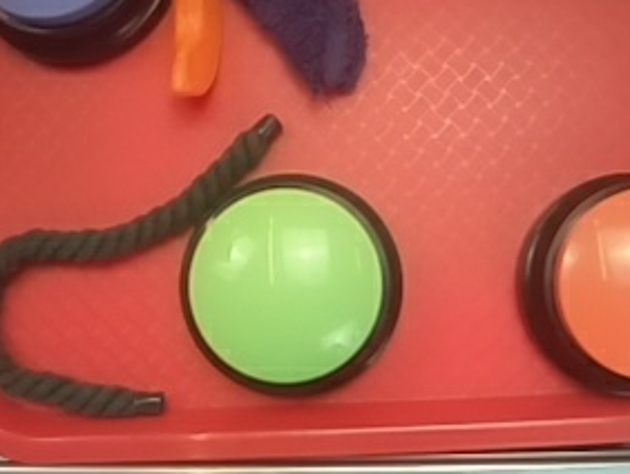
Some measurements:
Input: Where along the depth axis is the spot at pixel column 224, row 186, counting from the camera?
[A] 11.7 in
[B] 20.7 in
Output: A
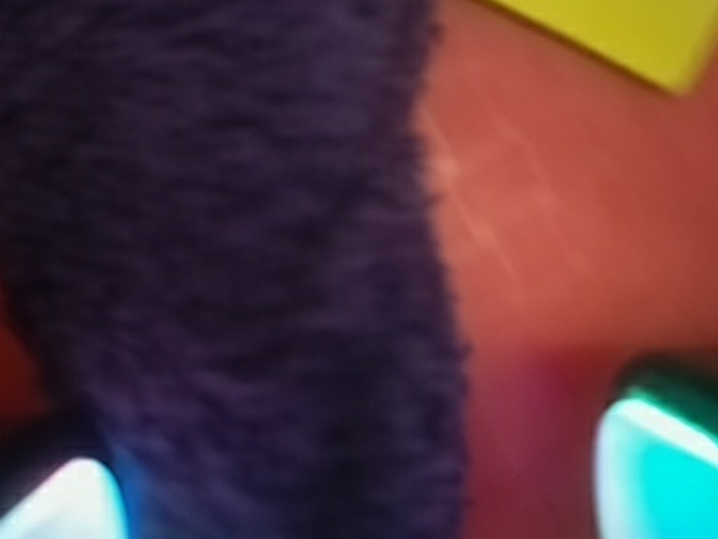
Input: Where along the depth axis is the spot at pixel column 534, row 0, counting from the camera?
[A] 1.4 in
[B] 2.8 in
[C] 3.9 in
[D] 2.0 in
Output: B
